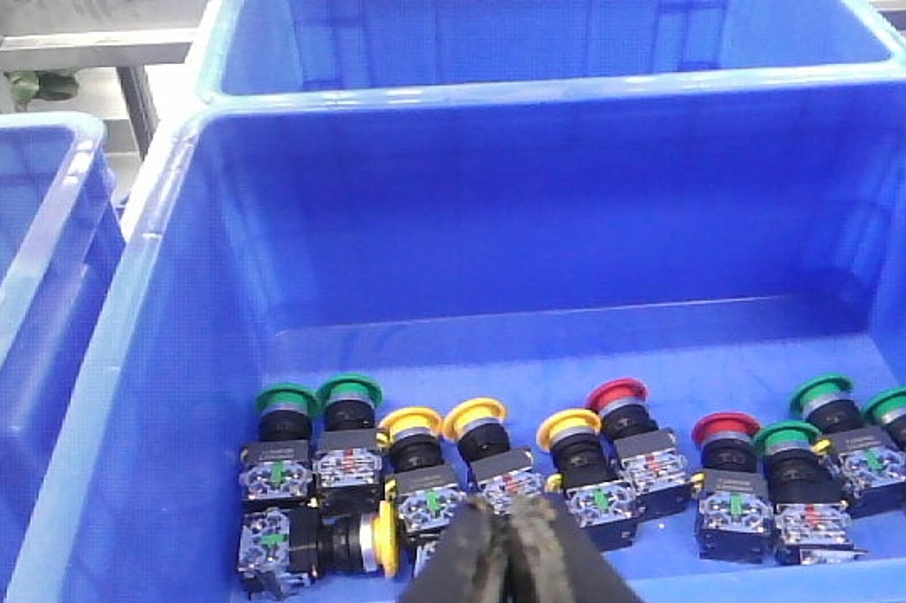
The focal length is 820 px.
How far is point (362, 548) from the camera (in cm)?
40.6
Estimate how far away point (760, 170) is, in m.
0.502
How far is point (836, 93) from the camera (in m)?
0.470
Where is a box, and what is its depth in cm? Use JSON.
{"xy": [723, 242], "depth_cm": 53.9}
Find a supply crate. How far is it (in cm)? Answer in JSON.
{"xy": [271, 46], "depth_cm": 63.3}
